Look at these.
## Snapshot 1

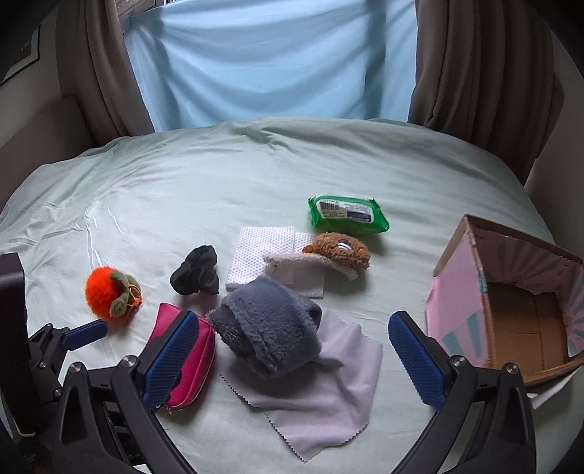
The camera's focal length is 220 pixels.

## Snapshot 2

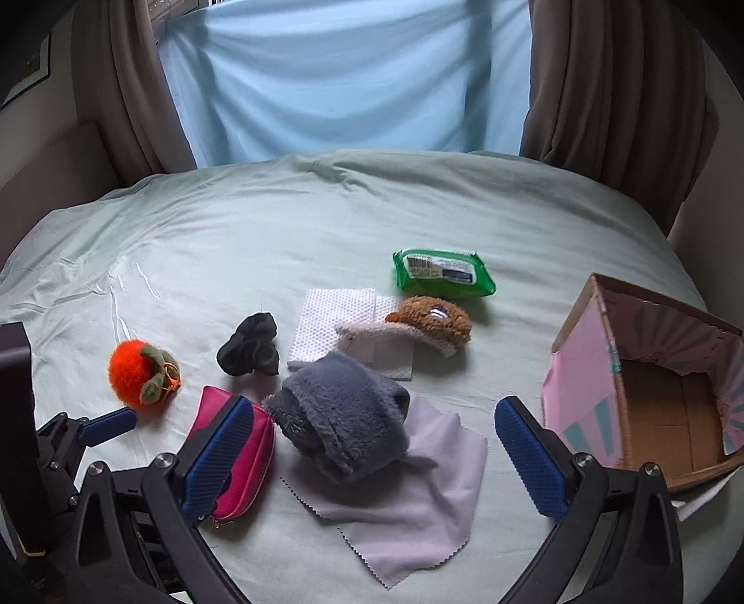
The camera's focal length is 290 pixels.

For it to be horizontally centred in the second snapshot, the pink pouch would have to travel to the right.
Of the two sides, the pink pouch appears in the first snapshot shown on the left.
